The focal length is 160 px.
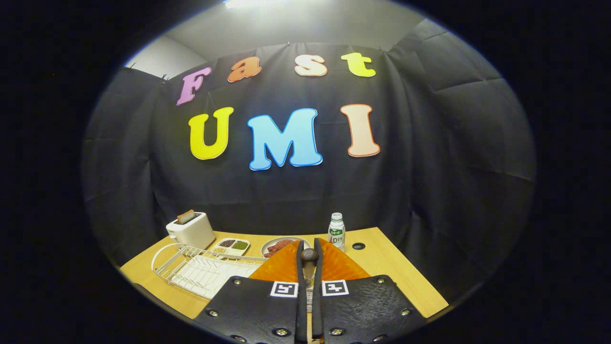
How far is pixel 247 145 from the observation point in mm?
685

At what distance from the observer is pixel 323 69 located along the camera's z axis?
0.657 meters

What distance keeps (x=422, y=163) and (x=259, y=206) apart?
85.5 cm

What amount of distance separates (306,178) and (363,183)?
0.270 metres

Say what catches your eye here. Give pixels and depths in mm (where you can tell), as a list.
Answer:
- white wire dish rack (201, 270)
- white toaster (191, 230): 459 mm
- orange ribbed plate (341, 267)
- spoon (310, 255)
- wooden table (391, 267): 383 mm
- small white bottle (336, 231): 480 mm

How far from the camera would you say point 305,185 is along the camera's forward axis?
0.704 meters

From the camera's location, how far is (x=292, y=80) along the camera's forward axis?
659 mm

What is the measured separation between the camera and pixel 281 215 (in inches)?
28.26

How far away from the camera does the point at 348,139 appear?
2.252 feet

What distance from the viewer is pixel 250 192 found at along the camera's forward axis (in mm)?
706

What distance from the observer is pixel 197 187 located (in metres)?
0.693

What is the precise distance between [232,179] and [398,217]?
2.934 feet

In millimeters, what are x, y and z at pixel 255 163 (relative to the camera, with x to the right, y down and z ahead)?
(-255, -78, 693)

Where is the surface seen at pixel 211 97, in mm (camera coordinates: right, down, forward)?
(-571, -532, 649)

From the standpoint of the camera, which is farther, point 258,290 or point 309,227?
point 309,227

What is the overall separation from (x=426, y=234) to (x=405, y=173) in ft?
1.313

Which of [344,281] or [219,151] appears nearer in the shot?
[344,281]

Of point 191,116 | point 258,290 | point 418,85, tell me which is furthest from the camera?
point 191,116
